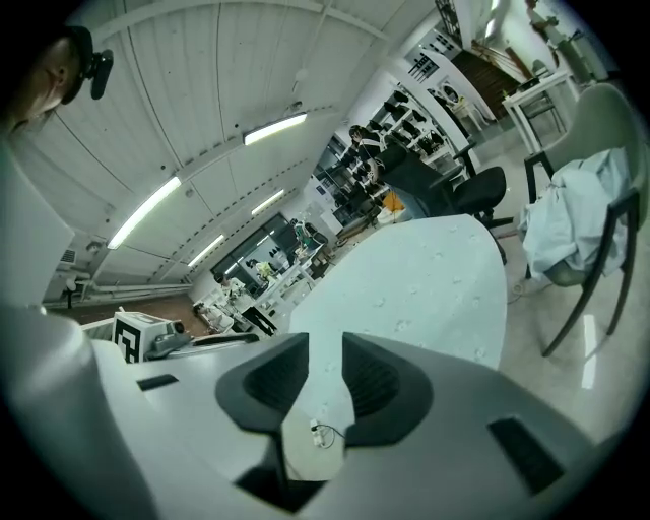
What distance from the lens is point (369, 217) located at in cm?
401.3

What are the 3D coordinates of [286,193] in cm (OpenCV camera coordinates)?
(-117.4, -195.6, 447.4)

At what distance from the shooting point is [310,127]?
2.974m

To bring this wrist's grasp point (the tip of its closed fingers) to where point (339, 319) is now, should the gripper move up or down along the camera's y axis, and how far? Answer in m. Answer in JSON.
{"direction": "down", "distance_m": 0.106}

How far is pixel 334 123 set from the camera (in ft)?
11.264

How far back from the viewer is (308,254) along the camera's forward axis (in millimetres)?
2787

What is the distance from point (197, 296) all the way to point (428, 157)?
678.6 cm

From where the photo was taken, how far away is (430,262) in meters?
0.277

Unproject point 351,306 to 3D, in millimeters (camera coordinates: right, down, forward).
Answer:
(69, 127, 376)

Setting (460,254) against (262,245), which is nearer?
(460,254)

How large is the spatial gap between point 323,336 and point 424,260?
0.298 m

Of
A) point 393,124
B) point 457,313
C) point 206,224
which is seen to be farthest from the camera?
point 206,224

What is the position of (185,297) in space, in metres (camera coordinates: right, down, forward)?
(-4.392, 1.282, 3.748)

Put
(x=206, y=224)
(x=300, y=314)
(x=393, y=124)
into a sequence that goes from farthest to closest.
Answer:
1. (x=206, y=224)
2. (x=393, y=124)
3. (x=300, y=314)

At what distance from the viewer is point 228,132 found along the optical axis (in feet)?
5.379

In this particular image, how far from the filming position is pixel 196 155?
5.073 ft

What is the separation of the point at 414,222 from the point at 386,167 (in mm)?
883

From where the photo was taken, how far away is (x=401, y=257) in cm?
37.6

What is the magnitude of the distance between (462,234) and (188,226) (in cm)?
405.3

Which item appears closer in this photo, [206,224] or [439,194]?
[439,194]

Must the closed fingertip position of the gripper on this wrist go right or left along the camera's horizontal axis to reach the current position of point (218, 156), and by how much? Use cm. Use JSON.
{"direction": "left", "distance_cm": 150.8}

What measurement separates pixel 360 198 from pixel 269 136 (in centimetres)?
279.8

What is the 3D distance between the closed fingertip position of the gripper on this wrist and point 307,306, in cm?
53.4

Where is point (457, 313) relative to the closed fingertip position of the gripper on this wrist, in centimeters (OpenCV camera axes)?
(18.5, 2.3, 5.3)

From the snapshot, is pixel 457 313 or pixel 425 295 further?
pixel 425 295

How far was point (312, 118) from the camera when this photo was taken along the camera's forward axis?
2524mm

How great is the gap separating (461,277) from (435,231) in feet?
0.638
